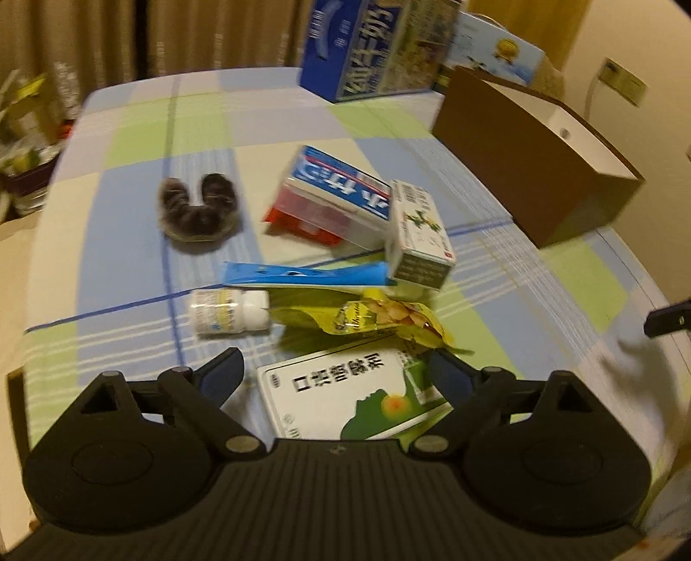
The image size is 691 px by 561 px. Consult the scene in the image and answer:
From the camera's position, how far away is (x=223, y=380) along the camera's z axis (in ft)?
0.398

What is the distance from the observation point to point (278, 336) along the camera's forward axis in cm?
19.9

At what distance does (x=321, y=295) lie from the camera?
207 mm

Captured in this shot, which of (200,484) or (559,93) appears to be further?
(559,93)

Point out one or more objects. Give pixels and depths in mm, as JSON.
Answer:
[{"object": "blue-and-white box", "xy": [337, 194], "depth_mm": 211}, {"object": "green-and-white medicine box", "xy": [345, 397], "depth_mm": 150}]

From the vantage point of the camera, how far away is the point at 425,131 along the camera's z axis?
43.8 centimetres

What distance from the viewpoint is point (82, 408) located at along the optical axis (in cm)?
6.1

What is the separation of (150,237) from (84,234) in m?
0.066

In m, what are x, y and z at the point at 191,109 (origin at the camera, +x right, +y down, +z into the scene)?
(-0.192, -0.216, 0.353)

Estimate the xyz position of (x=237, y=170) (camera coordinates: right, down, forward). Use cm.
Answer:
(-9.6, -9.9, 28.9)

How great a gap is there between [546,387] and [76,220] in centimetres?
32.8

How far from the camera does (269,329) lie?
7.88 inches

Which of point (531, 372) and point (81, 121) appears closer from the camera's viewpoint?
point (531, 372)

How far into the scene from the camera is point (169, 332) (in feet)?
0.596

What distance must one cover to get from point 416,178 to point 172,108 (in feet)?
1.073

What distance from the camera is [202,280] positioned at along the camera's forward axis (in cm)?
21.0

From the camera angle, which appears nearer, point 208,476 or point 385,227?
point 208,476

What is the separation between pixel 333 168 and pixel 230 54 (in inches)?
51.36
